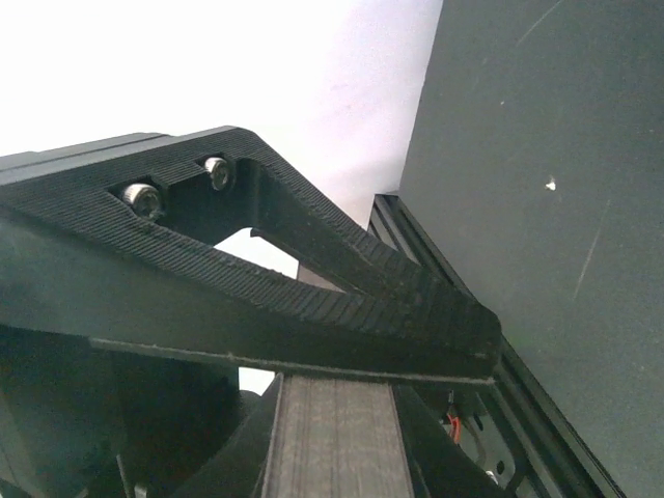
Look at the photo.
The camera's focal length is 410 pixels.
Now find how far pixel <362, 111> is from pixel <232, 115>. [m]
0.17 meters
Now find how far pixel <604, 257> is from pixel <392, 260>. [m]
0.18 meters
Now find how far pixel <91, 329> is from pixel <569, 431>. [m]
0.26 meters
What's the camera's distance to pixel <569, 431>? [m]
0.23 meters
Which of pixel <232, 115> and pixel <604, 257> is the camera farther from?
Pixel <232, 115>
